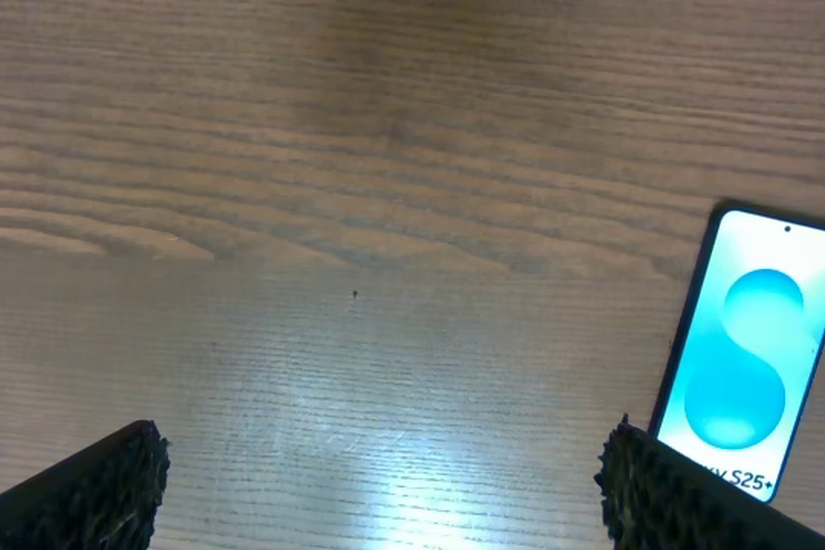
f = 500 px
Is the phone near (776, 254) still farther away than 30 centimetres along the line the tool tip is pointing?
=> No
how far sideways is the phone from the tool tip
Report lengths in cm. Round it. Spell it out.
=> Twenty-one centimetres to the right
